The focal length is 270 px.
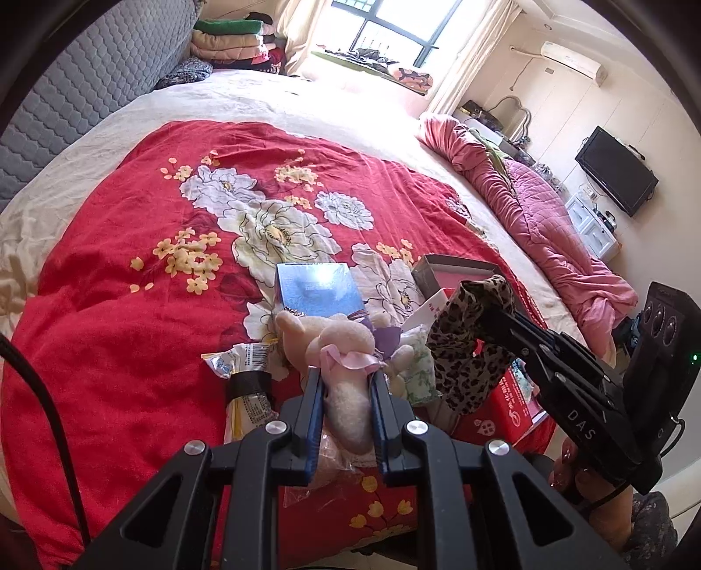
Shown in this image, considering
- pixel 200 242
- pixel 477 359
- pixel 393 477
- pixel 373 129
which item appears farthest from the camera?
pixel 373 129

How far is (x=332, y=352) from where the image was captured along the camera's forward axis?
4.58 inches

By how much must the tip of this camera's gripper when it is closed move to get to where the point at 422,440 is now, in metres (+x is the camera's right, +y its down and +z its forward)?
(0.023, 0.005, -0.059)

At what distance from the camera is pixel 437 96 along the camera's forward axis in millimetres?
2185

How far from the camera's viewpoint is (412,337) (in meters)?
0.260

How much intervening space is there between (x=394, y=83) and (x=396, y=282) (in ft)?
9.816

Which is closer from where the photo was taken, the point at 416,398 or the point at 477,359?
the point at 477,359

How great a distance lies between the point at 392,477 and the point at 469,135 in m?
1.285

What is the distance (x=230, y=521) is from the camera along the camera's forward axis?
4.1 cm

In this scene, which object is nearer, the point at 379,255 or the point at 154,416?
the point at 154,416

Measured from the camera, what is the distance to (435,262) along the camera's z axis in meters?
0.420

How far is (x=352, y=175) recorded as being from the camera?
1.788ft

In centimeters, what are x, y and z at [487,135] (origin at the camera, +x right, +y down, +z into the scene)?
(148.9, -183.3, 216.0)

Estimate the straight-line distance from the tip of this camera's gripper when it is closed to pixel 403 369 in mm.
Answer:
133

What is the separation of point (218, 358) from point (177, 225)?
0.204 m

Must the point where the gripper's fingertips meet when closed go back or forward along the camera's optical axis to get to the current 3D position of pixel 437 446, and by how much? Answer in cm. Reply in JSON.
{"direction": "back", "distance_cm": 6.2}

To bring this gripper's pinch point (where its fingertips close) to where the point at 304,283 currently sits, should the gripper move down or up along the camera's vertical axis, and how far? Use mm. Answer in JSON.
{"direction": "up", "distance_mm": 57}

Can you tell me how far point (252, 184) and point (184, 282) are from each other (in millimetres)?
236

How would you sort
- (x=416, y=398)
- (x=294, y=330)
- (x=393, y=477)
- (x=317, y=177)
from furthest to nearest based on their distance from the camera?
(x=317, y=177) → (x=416, y=398) → (x=294, y=330) → (x=393, y=477)

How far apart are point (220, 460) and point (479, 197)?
1.072m

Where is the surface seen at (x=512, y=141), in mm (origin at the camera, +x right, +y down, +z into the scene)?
(1822, -1830, 2152)

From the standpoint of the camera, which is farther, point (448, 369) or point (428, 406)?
point (428, 406)

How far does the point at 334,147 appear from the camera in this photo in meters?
0.579

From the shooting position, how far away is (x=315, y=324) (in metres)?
0.148

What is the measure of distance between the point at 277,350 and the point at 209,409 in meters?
0.090

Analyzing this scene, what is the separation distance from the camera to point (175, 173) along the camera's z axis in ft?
1.114

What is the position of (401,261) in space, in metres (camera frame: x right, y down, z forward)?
(0.083, -0.070, 0.411)
